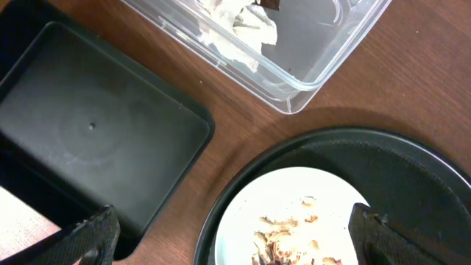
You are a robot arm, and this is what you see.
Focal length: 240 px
Question: Could you tell me how far to the left or right the round black tray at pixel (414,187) is from the fingers?
Answer: 21.7 centimetres to the right or so.

Question: Would the hand remain short of the round black tray following a 40 centimetres forward move along its axis? (Y/N)
Answer: N

